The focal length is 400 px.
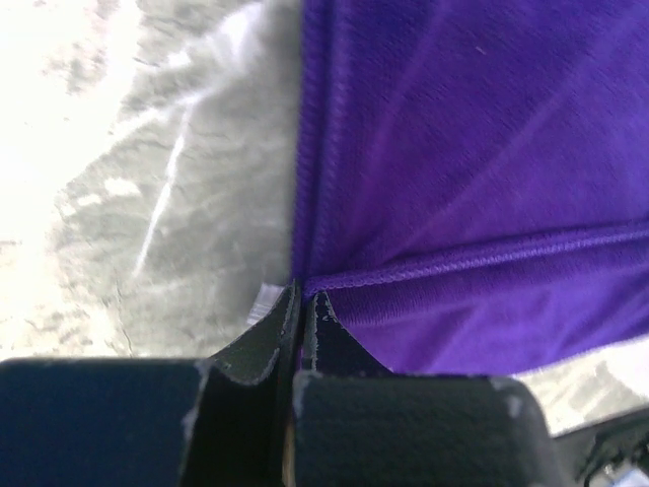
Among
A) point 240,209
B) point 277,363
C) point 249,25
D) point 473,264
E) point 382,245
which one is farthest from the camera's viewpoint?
point 473,264

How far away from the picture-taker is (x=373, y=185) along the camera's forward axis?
0.146m

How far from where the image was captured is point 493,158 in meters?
0.159

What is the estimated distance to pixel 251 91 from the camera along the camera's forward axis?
0.384ft

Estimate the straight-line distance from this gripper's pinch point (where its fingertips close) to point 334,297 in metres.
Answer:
0.018

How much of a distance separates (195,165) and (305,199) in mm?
39

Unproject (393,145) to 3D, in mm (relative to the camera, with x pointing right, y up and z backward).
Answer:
(25, 36, -142)

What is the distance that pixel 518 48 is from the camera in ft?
0.455

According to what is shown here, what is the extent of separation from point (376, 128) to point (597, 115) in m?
0.104

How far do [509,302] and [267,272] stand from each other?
0.429 ft

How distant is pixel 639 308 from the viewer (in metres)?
0.257

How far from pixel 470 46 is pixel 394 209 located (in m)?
0.061

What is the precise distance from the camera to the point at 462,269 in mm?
181

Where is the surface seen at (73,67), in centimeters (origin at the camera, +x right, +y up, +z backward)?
(-6.3, 4.5, -9.9)

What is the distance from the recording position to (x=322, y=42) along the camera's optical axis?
117mm

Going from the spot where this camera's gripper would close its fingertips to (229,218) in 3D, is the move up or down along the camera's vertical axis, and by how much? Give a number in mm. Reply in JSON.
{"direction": "up", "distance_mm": 27}

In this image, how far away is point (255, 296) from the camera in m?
0.153

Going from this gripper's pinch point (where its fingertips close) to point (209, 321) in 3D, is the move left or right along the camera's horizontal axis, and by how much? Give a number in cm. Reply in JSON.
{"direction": "left", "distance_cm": 3.7}

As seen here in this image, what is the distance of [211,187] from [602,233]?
0.650ft

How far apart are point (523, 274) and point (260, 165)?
0.145m

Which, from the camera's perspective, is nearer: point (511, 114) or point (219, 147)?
point (219, 147)

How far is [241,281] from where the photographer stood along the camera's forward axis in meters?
0.148

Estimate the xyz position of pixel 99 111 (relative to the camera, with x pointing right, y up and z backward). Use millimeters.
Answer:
(-60, 36, -105)

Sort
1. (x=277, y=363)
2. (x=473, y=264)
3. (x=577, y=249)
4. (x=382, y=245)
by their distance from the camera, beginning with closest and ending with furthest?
(x=277, y=363) < (x=382, y=245) < (x=473, y=264) < (x=577, y=249)

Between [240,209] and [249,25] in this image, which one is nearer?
[249,25]

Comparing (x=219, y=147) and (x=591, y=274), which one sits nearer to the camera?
(x=219, y=147)

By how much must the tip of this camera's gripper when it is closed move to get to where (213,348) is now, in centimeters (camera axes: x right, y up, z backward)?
(-3.8, -2.3, -0.9)
